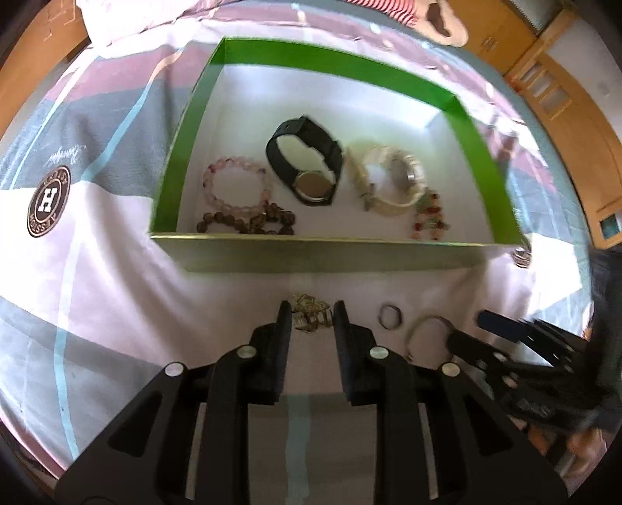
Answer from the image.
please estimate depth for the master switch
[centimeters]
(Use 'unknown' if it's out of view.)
unknown
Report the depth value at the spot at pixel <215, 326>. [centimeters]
about 14.9 centimetres
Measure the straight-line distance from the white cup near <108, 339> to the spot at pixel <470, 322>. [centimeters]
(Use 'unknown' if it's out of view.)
unknown
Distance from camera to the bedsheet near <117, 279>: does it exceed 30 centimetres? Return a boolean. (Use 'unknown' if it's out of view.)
false
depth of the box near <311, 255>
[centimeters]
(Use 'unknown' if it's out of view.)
about 13.0 centimetres
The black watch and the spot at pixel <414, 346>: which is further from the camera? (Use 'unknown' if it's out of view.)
the black watch
